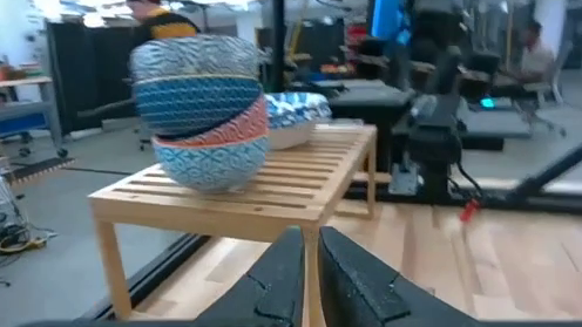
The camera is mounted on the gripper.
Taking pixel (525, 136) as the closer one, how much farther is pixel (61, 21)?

3.66 m behind.

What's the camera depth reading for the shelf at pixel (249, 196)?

Close to 0.36 m.

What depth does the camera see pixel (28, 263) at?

It's about 2.14 m away.

